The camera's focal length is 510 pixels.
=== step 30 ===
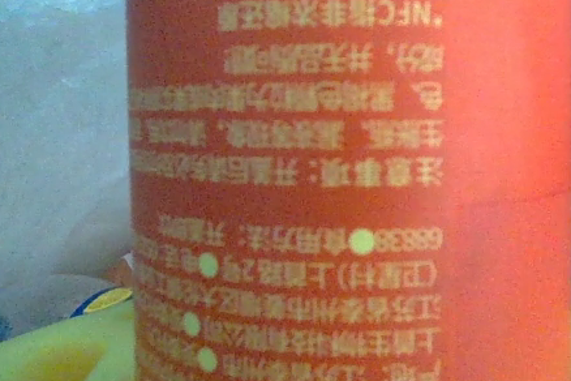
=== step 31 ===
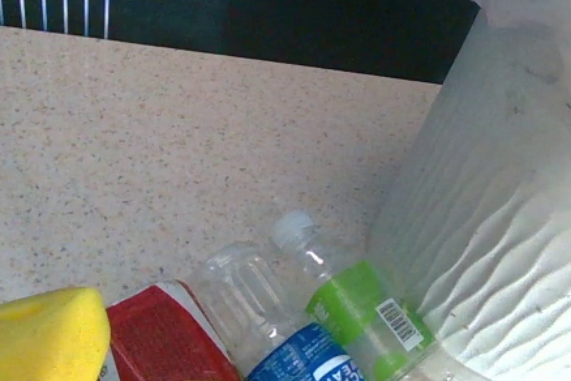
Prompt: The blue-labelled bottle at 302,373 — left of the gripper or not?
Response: Yes.

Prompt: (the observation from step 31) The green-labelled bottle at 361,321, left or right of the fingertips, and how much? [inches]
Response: right by 0.2

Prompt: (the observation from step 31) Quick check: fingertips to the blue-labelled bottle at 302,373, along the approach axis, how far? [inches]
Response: 5.0

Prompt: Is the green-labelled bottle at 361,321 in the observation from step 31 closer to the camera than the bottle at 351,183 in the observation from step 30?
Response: No.

